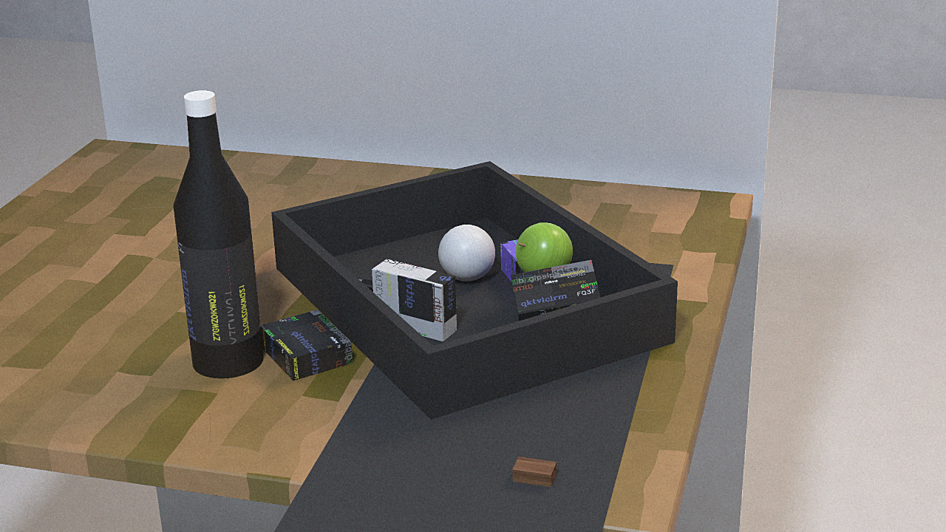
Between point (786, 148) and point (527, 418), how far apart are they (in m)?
2.90

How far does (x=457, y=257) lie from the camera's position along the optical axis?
169.5cm

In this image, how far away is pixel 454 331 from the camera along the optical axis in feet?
5.32

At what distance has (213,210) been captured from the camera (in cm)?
146.8

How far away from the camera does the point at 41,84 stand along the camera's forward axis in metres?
4.84

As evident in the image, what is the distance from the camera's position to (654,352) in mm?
1579

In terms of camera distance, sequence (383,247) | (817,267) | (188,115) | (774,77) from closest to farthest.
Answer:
(188,115) < (383,247) < (817,267) < (774,77)

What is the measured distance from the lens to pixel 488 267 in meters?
1.71

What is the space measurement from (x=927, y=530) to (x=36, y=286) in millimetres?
1616

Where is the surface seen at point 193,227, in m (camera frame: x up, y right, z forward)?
(0.038, -0.281, 1.475)

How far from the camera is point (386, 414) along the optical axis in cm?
147.7

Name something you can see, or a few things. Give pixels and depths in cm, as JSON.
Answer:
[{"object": "box", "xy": [553, 288], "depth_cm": 157.1}, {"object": "block", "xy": [534, 471], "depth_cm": 135.8}]

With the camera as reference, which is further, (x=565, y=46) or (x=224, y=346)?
(x=565, y=46)

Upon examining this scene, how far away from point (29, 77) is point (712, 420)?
338.9cm

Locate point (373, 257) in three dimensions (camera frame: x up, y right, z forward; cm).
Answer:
(1.0, -12.1, 179.7)

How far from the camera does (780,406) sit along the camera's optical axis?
2.95 meters

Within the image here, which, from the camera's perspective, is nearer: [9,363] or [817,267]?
[9,363]

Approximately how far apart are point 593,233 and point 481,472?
397 mm
